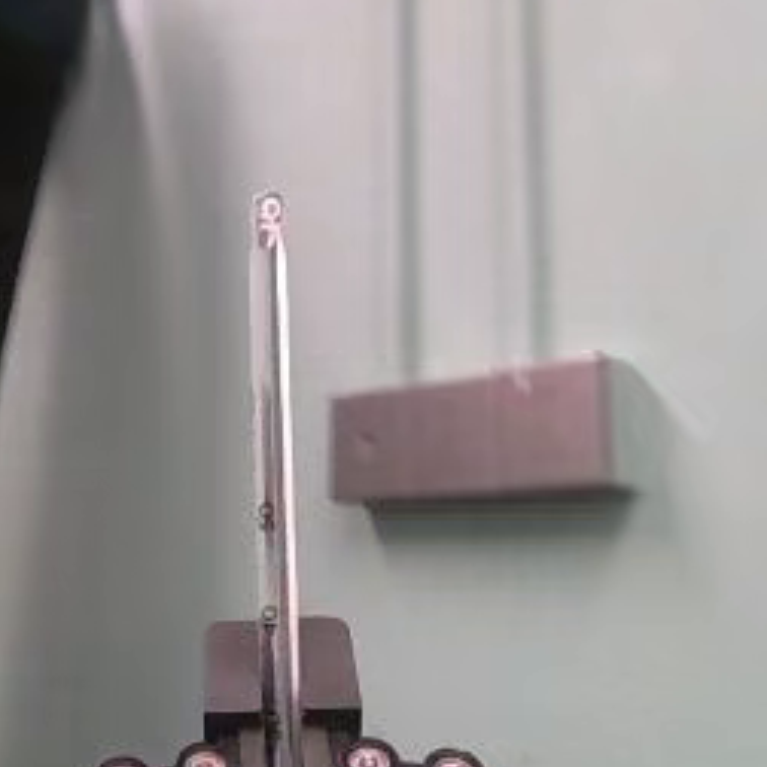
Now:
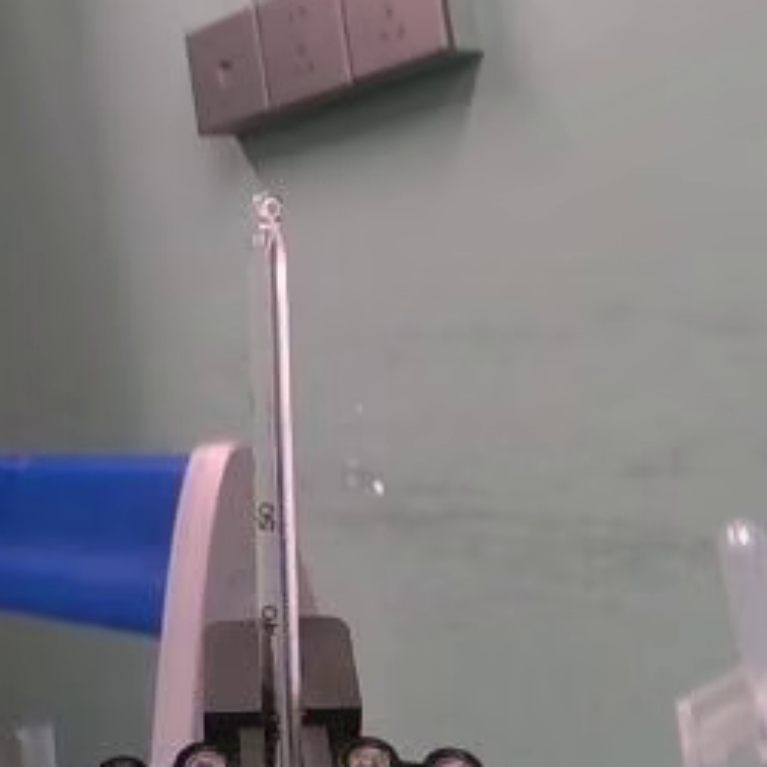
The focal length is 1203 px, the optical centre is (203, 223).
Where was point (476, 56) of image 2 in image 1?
[632, 493]
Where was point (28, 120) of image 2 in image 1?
[155, 432]
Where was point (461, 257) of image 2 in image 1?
[594, 697]
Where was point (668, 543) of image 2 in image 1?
out of view
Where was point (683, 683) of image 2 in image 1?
out of view
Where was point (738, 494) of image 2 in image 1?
out of view
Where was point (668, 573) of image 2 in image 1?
out of view
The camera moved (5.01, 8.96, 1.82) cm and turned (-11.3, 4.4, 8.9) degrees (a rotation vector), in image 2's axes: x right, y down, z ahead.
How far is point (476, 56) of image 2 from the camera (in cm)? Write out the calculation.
In image 1: (632, 493)
Lens distortion: small
Corrected for the turn = (632, 493) rotated by (11.3, -4.4, -8.9) degrees = (540, 190)
Parallax in y = 190 - 56 = 134 px
Pixels from centre = 190 - 223 = -33 px
Depth = (focal length * move down - pixels from centre * move ahead) / parallax = (1203 * 8.96 - (-33) * 1.82) / 134 = (10778.88 - (-60.06)) / 134 = 10838.94 / 134 = 80.9 cm
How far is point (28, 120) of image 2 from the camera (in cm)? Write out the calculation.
In image 1: (155, 432)
Lens distortion: small
Corrected for the turn = (155, 432) rotated by (11.3, -4.4, -8.9) degrees = (78, 206)
Parallax in y = 206 - 120 = 86 px
Pixels from centre = 206 - 223 = -17 px
Depth = (focal length * move down - pixels from centre * move ahead) / parallax = (1203 * 8.96 - (-17) * 1.82) / 86 = (10778.88 - (-30.94)) / 86 = 10809.82 / 86 = 125.7 cm
